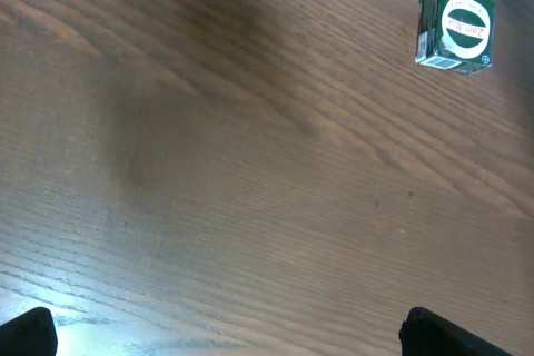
To be level with the small dark green packet at 456,23, the gripper must still advance 0.28 metres.
To face the small dark green packet at 456,23 head-on, the hand should translate 0.21 metres to the right and 0.07 metres up.
